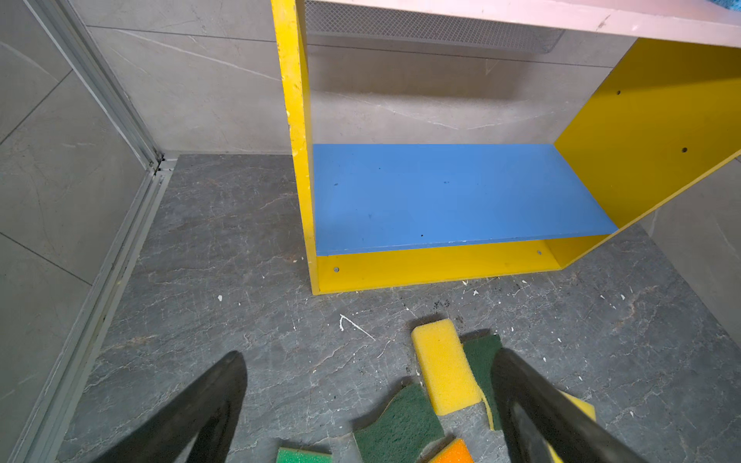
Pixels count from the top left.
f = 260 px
**Question:** Which direction, left or right, aligns the end effector with the plain yellow rectangular foam sponge at pixel x=454, y=391?
**Answer:** right

**Question:** Would a 26 cm advance of the TCP along its approach vector fall short of the plain yellow rectangular foam sponge at pixel x=454, y=391?
**Answer:** nope

**Question:** In the wrist image, what vertical offset does the plain yellow rectangular foam sponge at pixel x=454, y=391 have from the end effector's pointing axis?
**Answer:** down by 29 cm

